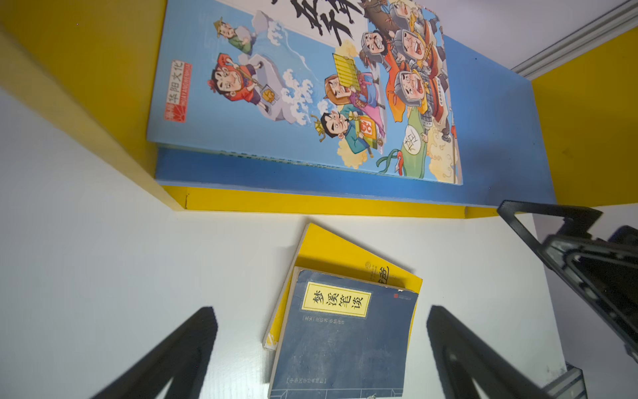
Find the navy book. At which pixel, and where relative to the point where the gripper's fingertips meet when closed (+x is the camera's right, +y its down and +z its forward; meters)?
[345,345], offset (0.031, 0.129, 0.183)

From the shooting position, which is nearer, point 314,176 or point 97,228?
point 314,176

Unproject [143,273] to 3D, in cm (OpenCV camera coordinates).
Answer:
(-17.8, 7.7, 22.3)

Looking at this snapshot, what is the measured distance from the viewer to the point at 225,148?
116 millimetres

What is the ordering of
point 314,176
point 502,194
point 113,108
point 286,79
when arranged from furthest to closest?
point 502,194 → point 314,176 → point 286,79 → point 113,108

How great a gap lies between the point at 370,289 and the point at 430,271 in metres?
0.158

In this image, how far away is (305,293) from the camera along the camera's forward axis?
263 mm

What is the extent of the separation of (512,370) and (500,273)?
543 millimetres

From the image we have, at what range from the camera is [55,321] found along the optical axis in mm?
193

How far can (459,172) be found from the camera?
199 millimetres

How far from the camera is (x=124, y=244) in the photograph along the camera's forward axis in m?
0.221

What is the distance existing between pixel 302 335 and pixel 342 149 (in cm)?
21.6

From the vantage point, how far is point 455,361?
0.079m

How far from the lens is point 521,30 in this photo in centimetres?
50.5

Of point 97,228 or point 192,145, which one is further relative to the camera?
point 97,228

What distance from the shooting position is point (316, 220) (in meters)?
0.315

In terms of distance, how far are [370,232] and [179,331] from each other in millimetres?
303

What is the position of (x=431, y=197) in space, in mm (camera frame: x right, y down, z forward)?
(107, 5, 214)
